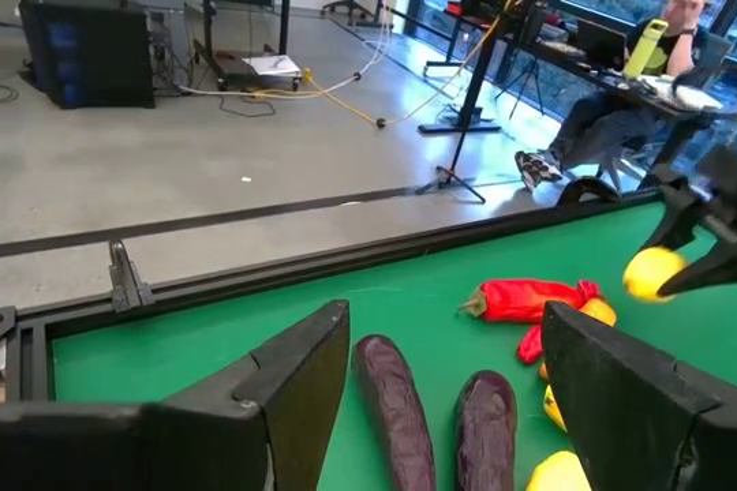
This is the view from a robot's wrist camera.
Query: Tell me the distance from the viewpoint to the lemon at (655, 265). (Unit: mm)
Result: 395 millimeters
Query: What's the distance from the claw tips to the red pepper at (507, 300)? (Unit: mm)
Result: 301 millimeters
Query: Is the target, the lemon at (655, 265), left or right of where the fingers are?
Result: right
